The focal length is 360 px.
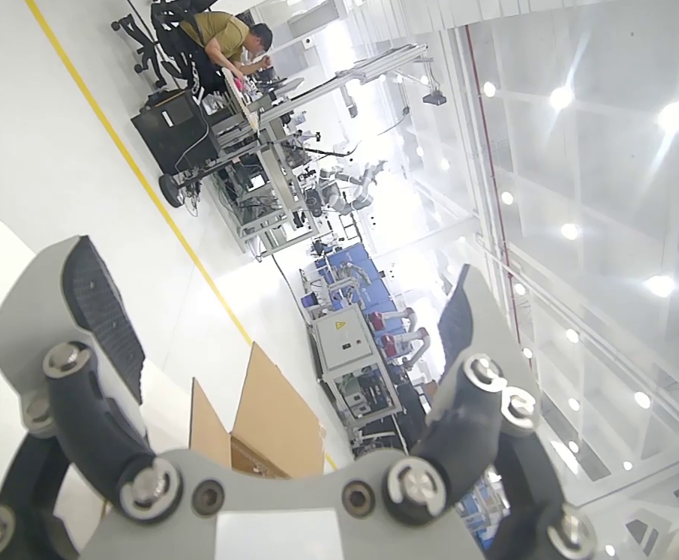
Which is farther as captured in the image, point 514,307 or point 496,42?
point 514,307

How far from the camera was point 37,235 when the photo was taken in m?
1.217

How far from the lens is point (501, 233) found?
22.197 ft

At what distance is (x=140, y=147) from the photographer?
2398 mm

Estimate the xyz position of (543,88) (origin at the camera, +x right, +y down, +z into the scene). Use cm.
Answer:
(267.4, -249.1, 471.0)

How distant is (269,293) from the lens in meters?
4.412

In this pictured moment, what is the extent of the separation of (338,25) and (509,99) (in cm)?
338.9

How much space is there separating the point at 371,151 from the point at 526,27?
10.918 feet

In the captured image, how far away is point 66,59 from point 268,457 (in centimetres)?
250.3

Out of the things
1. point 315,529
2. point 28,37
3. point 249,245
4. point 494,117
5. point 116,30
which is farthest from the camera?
point 494,117

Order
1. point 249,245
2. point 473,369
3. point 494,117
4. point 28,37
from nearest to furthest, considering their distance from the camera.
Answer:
point 473,369 → point 28,37 → point 249,245 → point 494,117

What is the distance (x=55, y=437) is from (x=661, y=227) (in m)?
5.483

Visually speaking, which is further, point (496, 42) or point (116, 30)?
point (496, 42)

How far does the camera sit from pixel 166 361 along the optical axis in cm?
182.1

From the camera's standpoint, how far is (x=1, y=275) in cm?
36.6

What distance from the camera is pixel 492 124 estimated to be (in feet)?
19.360

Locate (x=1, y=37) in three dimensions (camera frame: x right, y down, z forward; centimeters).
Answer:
(-155.0, -111.4, 129.7)

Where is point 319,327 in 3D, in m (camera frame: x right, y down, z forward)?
(-0.286, 0.677, 5.244)

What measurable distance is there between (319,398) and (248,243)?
2.182 meters

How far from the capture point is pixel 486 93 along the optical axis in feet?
18.568

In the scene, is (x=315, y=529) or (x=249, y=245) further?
(x=249, y=245)

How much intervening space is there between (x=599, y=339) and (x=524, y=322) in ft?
5.681

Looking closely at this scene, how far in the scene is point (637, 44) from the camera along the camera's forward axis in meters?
3.362
